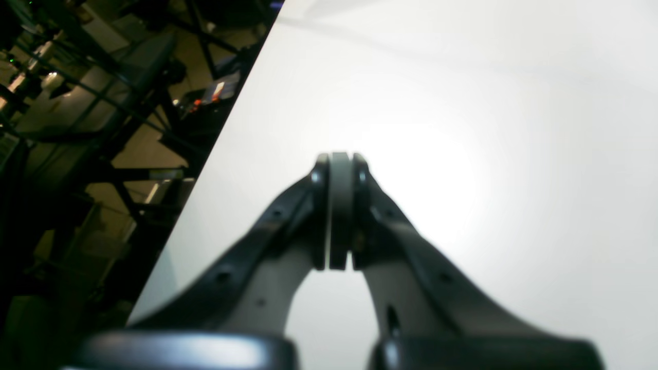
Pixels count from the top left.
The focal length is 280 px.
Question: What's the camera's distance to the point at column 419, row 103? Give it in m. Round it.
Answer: 0.32

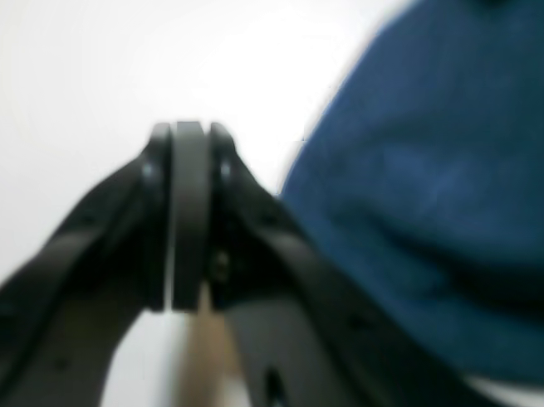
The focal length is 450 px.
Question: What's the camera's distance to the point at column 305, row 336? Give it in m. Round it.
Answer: 0.07

